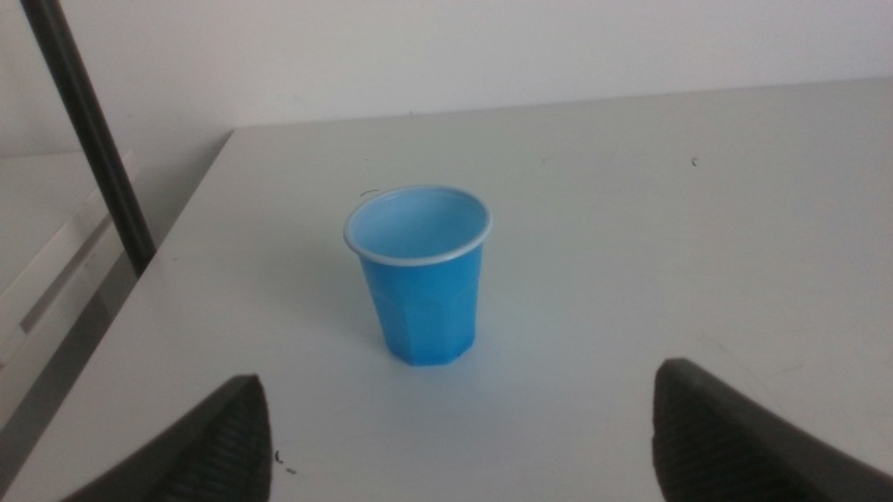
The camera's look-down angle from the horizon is 34°.
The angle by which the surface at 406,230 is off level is 86°.
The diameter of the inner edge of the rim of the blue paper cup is 6.5 centimeters.
